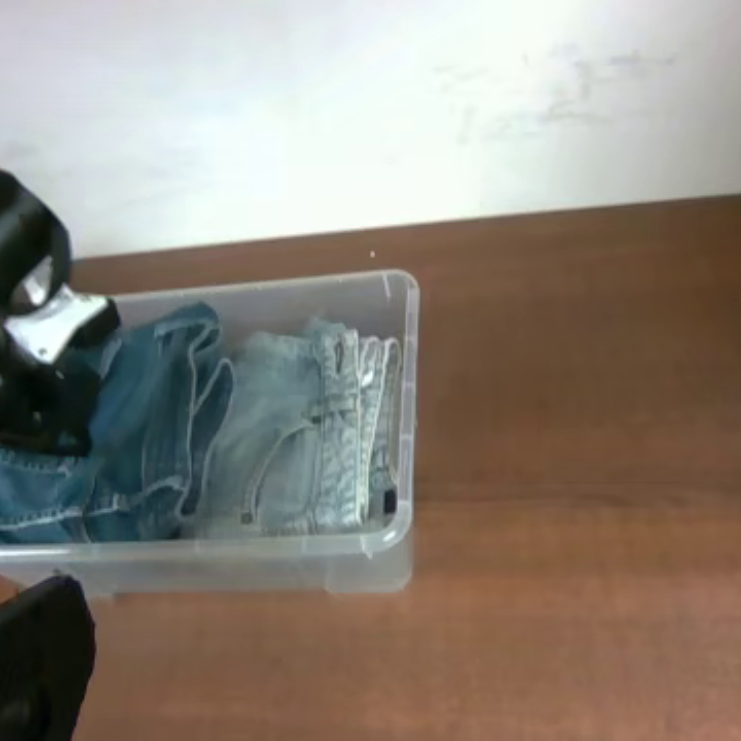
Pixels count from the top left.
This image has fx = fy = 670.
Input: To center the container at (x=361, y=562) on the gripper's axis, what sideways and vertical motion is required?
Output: Shift 3.7 centimetres to the left and 27.0 centimetres down.
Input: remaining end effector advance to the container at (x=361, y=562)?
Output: Looks like 32.3 centimetres.
